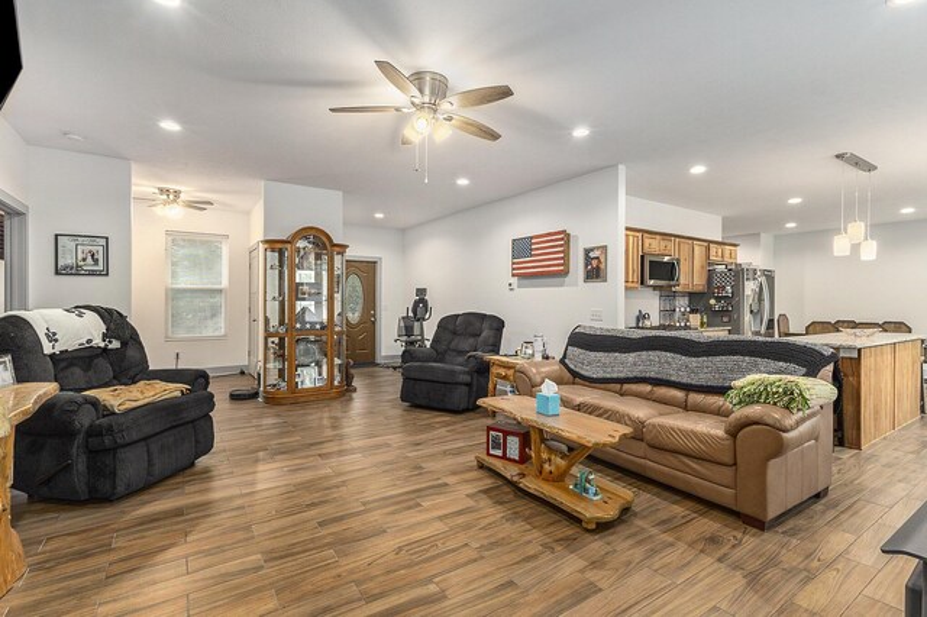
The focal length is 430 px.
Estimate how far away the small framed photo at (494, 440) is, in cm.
327.5
